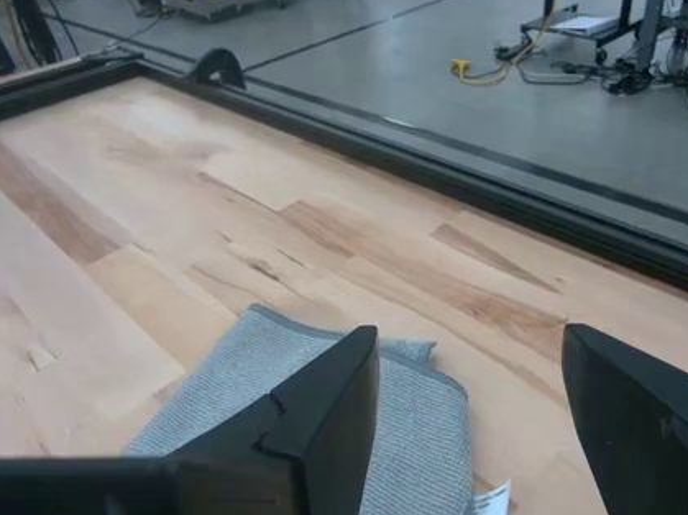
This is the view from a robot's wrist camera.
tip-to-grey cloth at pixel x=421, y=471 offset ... Left 10 mm, down 113 mm, forward 85 mm.
